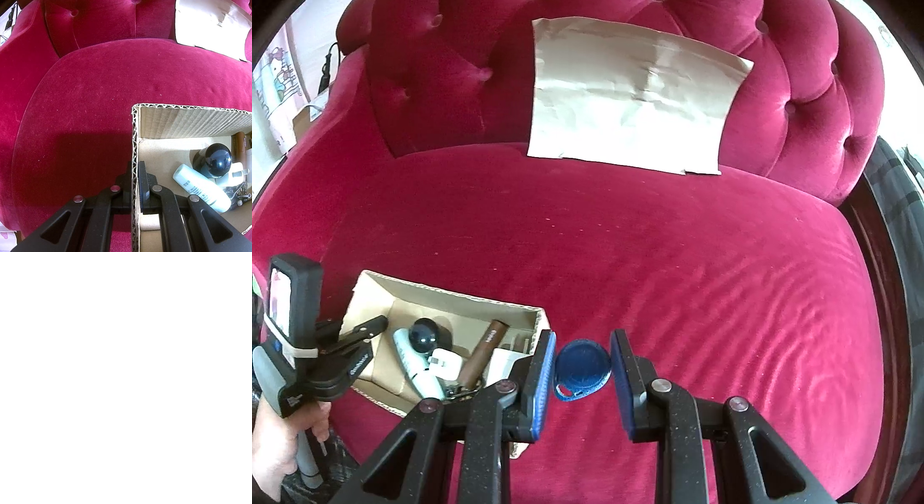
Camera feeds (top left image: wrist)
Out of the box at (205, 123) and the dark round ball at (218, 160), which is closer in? the dark round ball
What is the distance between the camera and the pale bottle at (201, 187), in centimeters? It's about 9.3 cm away.
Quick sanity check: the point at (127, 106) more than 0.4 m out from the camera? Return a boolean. False
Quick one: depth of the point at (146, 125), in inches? That's 4.9 in.
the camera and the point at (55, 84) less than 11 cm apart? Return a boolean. False
